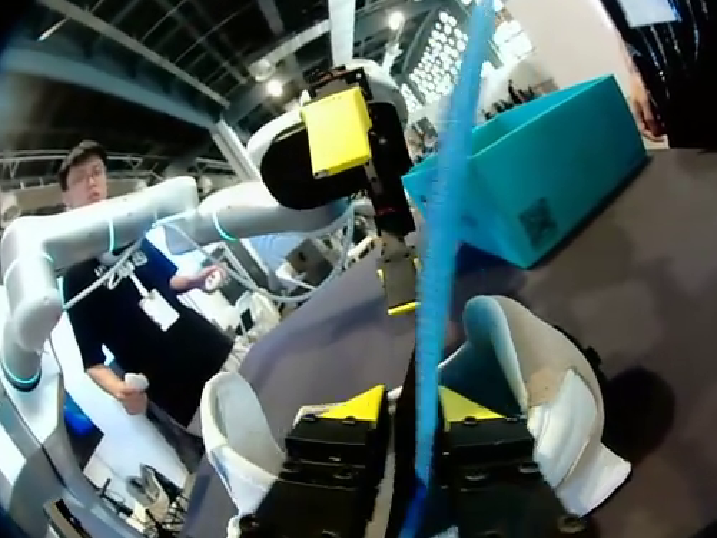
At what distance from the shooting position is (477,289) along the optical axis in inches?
13.43

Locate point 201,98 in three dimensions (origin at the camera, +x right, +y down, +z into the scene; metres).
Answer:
(-3.776, -3.824, 5.400)

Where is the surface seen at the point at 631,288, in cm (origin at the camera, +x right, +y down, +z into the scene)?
(21.8, 1.4, 16.8)

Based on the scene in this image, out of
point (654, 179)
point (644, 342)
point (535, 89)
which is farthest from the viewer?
point (535, 89)

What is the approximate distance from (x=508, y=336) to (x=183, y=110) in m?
6.93

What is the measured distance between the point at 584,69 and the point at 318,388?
636.5 cm

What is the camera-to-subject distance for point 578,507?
8.0 cm

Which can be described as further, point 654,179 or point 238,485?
point 654,179

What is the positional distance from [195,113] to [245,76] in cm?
143.6

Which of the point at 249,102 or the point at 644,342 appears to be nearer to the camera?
the point at 644,342

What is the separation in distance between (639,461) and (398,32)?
8858 mm

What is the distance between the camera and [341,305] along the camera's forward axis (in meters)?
0.65

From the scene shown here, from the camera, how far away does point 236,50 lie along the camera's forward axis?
15.442 ft

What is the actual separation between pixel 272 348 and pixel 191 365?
0.34 metres

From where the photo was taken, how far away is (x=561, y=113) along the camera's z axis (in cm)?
25.3

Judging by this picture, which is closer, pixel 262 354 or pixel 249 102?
pixel 262 354

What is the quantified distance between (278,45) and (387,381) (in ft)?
23.67

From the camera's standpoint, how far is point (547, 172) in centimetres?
26.9

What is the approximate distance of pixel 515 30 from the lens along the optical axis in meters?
4.35

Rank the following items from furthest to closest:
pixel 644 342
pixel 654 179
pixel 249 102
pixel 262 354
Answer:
1. pixel 249 102
2. pixel 262 354
3. pixel 654 179
4. pixel 644 342

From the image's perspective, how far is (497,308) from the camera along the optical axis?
10.6 cm

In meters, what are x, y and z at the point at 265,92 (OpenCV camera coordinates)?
(-2.465, -4.281, 6.270)

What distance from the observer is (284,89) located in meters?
6.50
